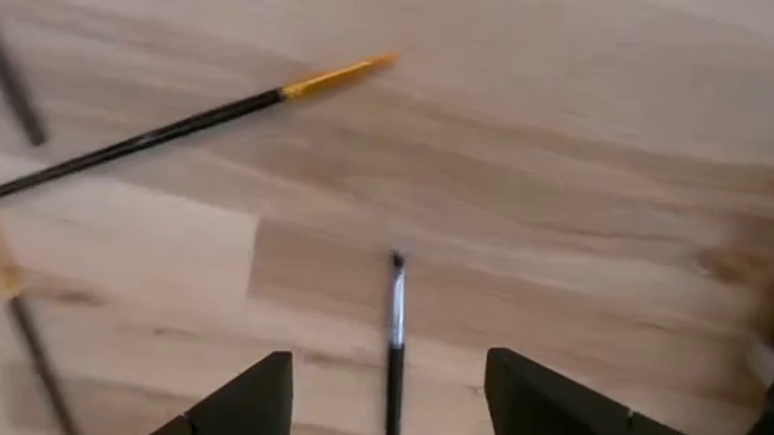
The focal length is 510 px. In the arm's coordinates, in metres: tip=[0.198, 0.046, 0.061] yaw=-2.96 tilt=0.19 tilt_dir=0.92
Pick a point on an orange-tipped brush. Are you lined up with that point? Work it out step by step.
Orange-tipped brush: at (167, 133)
Spot straight below the gripper: (413, 239)
Offset right in the picture ≈ -0.081 m
Offset up in the picture ≈ 0.032 m
Picture right, in the arm's axes = (cos(yaw), sin(yaw)) = (cos(-2.96), sin(-2.96)) = (-0.984, -0.181)
Picture up, in the arm's axes = (-sin(yaw), cos(yaw)) = (0.181, -0.984)
Move = offset right * picture right + offset up * picture up = -0.081 * (-0.984, -0.181) + 0.032 * (0.181, -0.984) = (0.085, -0.017) m
Target = tip + move = (0.198, 0.046) + (0.085, -0.017) = (0.283, 0.029) m
Length of the move = sqrt(0.085^2 + (-0.017)^2) = 0.087 m
Lined up (within 0.02 m)? 0.087 >= 0.02, so no
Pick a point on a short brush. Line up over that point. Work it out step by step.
Short brush: at (390, 389)
Spot straight below the gripper: (413, 239)
Offset right in the picture ≈ -0.005 m
Offset up in the picture ≈ -0.063 m
Picture right, in the arm's axes = (cos(yaw), sin(yaw)) = (cos(-2.96), sin(-2.96)) = (-0.984, -0.181)
Picture up, in the arm's axes = (-sin(yaw), cos(yaw)) = (0.181, -0.984)
Move = offset right * picture right + offset up * picture up = -0.005 * (-0.984, -0.181) + (-0.063) * (0.181, -0.984) = (-0.006, 0.063) m
Target = tip + move = (0.198, 0.046) + (-0.006, 0.063) = (0.192, 0.109) m
Length of the move = sqrt((-0.006)^2 + 0.063^2) = 0.063 m
Lined up already (within 0.02 m)? 0.063 >= 0.02, so no
